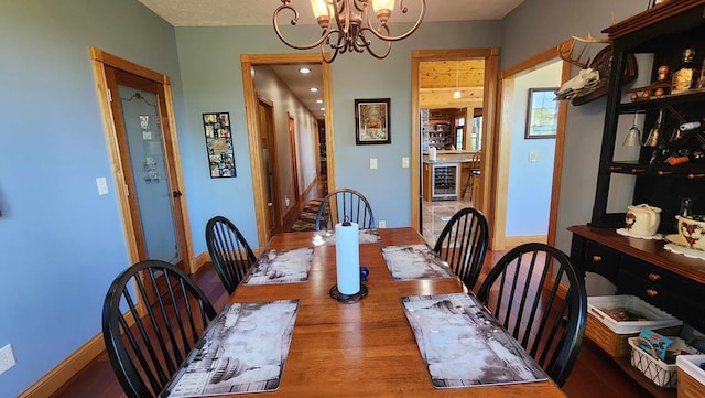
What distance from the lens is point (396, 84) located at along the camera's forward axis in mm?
3197

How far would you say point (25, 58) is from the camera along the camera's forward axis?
1.60m

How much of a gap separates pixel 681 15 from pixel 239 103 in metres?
3.24

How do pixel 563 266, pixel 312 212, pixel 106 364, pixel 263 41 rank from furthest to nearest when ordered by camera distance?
pixel 312 212 → pixel 263 41 → pixel 106 364 → pixel 563 266

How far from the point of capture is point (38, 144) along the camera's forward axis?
5.40 feet

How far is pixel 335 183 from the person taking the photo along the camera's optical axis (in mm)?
3346

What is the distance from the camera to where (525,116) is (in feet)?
10.6

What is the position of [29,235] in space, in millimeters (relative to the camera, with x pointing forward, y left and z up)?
(1576, 1722, -194)

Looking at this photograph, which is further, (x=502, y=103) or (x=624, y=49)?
(x=502, y=103)

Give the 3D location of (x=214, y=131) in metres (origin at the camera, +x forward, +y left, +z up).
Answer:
(3.20, 1.49, 0.73)

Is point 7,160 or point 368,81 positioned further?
point 368,81

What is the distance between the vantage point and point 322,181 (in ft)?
34.7

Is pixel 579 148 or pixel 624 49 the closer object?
pixel 624 49

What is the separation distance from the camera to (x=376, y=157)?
333cm

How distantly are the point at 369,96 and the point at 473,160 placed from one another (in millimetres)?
3752

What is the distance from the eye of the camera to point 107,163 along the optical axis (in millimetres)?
2104

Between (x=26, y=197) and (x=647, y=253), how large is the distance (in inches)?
124

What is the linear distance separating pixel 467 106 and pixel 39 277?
23.5ft

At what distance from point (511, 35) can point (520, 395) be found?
330cm

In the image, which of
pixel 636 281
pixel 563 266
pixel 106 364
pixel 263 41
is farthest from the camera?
pixel 263 41

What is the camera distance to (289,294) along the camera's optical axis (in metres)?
1.20

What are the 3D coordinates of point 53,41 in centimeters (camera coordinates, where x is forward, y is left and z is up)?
(176, 178, 94)

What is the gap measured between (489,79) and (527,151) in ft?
2.94
